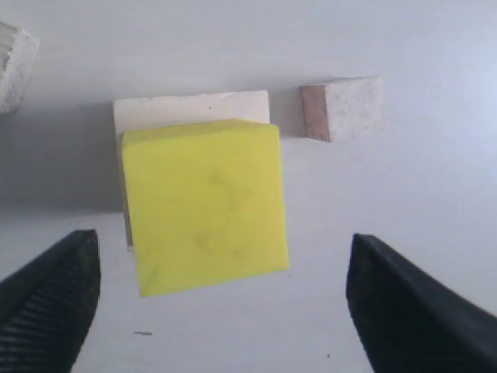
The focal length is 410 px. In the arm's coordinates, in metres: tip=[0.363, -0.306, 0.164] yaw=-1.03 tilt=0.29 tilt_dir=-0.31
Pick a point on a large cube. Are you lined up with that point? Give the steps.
Large cube: at (204, 181)
Going straight down, the gripper lands at: (206, 219)
Gap right in the image ≈ 0.000 m
Gap up in the image ≈ 0.015 m
Image right, in the arm's axes = (cos(yaw), sin(yaw)) = (cos(-1.03), sin(-1.03)) = (0.515, -0.857)
Image up, in the arm's axes = (-sin(yaw), cos(yaw)) = (0.857, 0.515)
Move = gap right · image right + gap up · image up = 0.000 · (0.515, -0.857) + 0.015 · (0.857, 0.515) = (0.013, 0.008) m
Target = tip + move = (0.363, -0.306) + (0.013, 0.008) = (0.376, -0.298) m
Length of the move = √(0.013² + 0.008²) = 0.015 m
Lined up (within 0.02 m)? 0.015 < 0.02, so yes
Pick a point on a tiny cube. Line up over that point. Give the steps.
Tiny cube: at (343, 109)
Going straight down, the gripper lands at: (206, 219)
Gap right in the image ≈ 0.110 m
Gap up in the image ≈ 0.033 m
Image right, in the arm's axes = (cos(yaw), sin(yaw)) = (cos(-1.03), sin(-1.03)) = (0.515, -0.857)
Image up, in the arm's axes = (-sin(yaw), cos(yaw)) = (0.857, 0.515)
Move = gap right · image right + gap up · image up = 0.110 · (0.515, -0.857) + 0.033 · (0.857, 0.515) = (0.085, -0.077) m
Target = tip + move = (0.363, -0.306) + (0.085, -0.077) = (0.448, -0.383) m
Length of the move = √(0.085² + (-0.077)²) = 0.115 m
Lined up already (within 0.02 m)? 0.115 ≥ 0.02, so no
